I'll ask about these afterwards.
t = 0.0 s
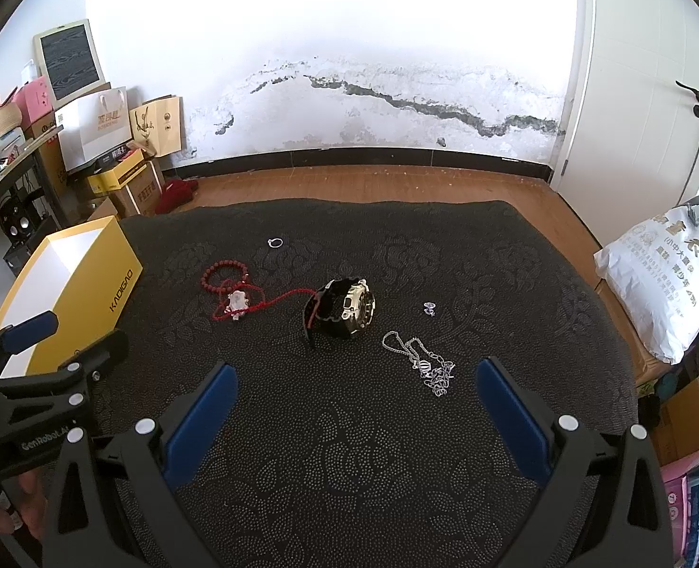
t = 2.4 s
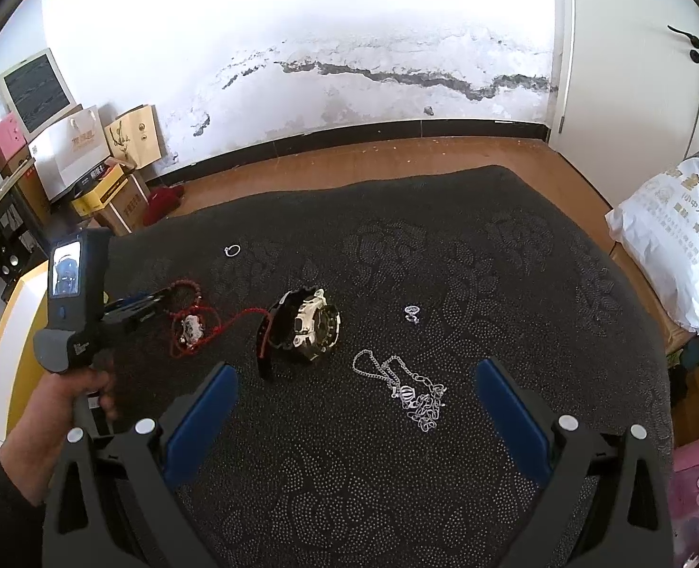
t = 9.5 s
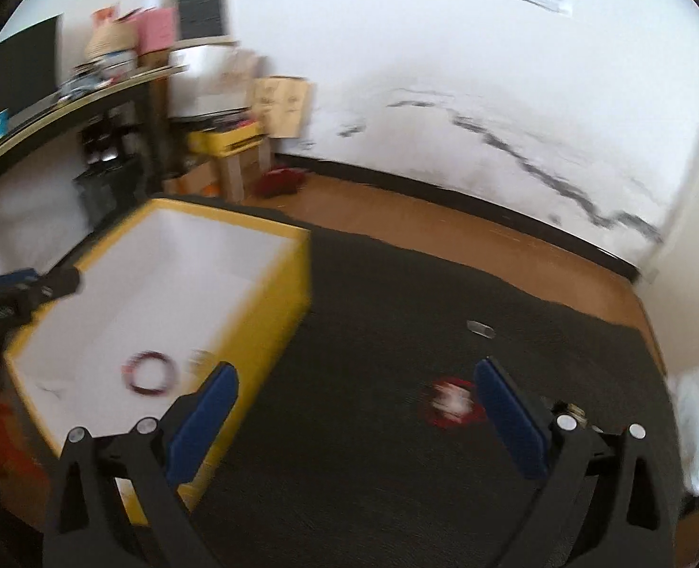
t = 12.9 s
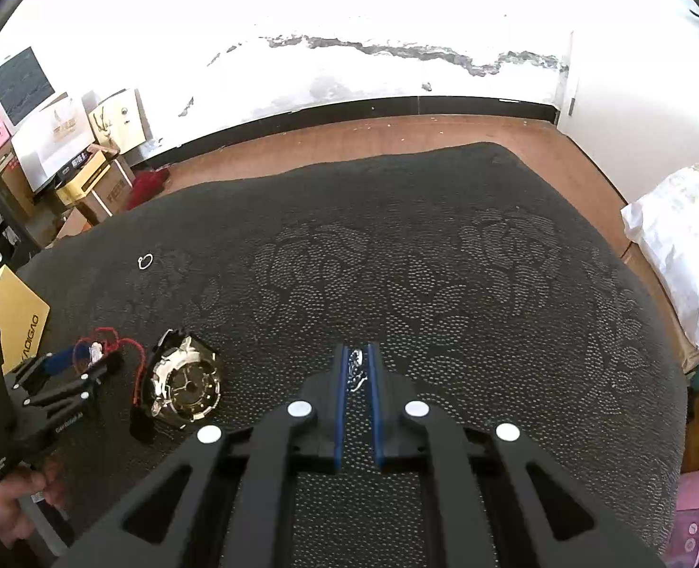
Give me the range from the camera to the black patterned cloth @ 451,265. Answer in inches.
7.9
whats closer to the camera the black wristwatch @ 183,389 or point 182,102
black wristwatch @ 183,389
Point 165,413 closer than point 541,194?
yes
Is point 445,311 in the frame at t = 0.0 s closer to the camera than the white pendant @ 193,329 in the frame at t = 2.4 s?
no
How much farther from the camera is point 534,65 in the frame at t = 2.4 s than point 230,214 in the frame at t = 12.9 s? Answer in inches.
28.4
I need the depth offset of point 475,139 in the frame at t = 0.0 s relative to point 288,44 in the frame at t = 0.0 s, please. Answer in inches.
13.3
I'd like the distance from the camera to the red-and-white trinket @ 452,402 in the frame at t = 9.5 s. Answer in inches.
10.8
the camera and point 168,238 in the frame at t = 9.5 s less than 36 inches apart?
yes
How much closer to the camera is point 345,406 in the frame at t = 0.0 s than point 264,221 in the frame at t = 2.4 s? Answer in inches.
4.8
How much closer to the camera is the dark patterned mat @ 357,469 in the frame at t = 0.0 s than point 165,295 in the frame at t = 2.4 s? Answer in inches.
4.0
